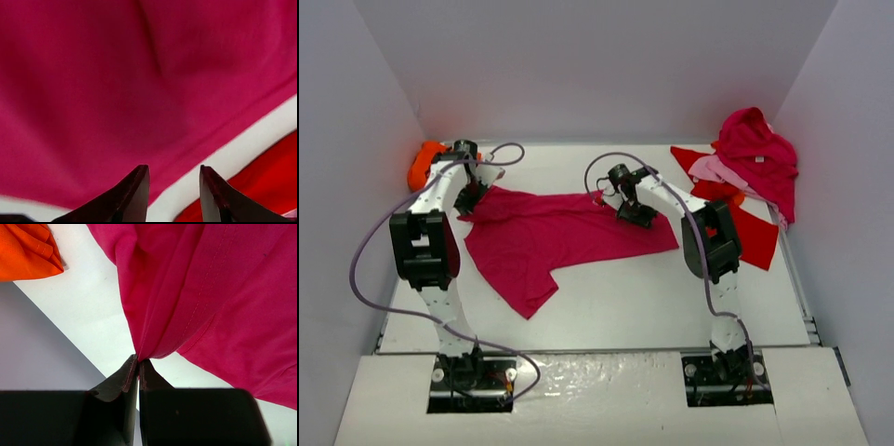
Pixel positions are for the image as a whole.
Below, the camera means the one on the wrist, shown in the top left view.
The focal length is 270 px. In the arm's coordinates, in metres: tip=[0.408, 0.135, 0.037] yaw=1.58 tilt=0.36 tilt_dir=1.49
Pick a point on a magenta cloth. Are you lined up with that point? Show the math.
Magenta cloth: at (128, 70)
Where the gripper would land: (156, 132)
Offset right in the image ≈ -0.011 m
Offset up in the image ≈ 0.049 m
Image right, in the arm's axes = (cos(yaw), sin(yaw)) = (cos(1.58), sin(1.58)) = (-0.009, 1.000)
Image up, in the arm's axes = (-sin(yaw), cos(yaw)) = (-1.000, -0.009)
Move = offset right × image right + offset up × image up = -0.011 × (-0.009, 1.000) + 0.049 × (-1.000, -0.009) = (-0.049, -0.011) m
Target = tip + move = (0.408, 0.135) + (-0.049, -0.011) = (0.359, 0.124) m
Distance to move = √((-0.049)² + (-0.011)²) = 0.050 m
Lined up (within 0.02 m)? 0.050 ≥ 0.02, so no
